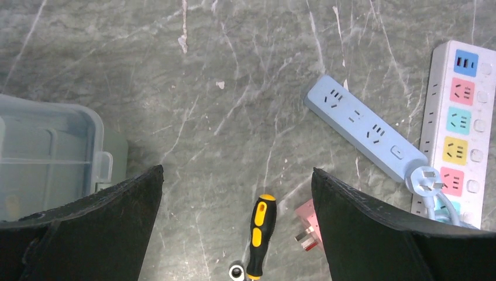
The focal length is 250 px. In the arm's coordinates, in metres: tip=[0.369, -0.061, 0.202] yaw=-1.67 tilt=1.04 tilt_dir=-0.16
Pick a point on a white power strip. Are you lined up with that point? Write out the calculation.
White power strip: at (462, 78)
Spot straight below the gripper: (228, 176)
Error right in the picture: about 0.319 m
Error up in the picture: about 0.138 m
Picture right, in the arm's axes = (cos(yaw), sin(yaw)) = (cos(-1.67), sin(-1.67)) = (-0.099, -0.995)
Picture up, in the arm's axes = (-sin(yaw), cos(yaw)) = (0.995, -0.099)
Move = error right * picture right + error up * picture up = 0.319 * (-0.099, -0.995) + 0.138 * (0.995, -0.099) = (0.106, -0.331) m
Target = tip + move = (0.369, -0.061) + (0.106, -0.331) = (0.475, -0.392) m
Distance to move = sqrt(0.106^2 + (-0.331)^2) = 0.348 m
Lined up (within 0.02 m)? 0.348 >= 0.02, so no
